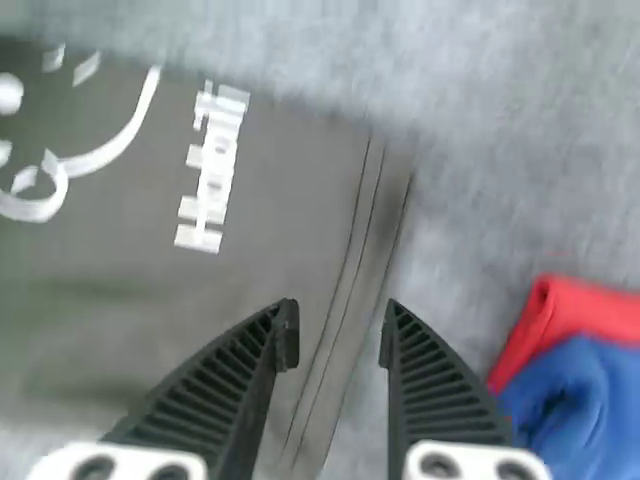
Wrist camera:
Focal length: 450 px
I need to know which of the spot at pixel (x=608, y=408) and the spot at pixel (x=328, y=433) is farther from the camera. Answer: Probably the spot at pixel (x=328, y=433).
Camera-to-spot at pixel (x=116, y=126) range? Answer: That's 7.5 in.
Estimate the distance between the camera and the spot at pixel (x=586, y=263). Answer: 8.5 in.
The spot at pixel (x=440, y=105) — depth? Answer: It's 7.8 in away.
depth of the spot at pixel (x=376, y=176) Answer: About 7.9 in from the camera.
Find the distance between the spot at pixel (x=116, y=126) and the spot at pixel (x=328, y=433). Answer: About 6.8 in, straight-line.
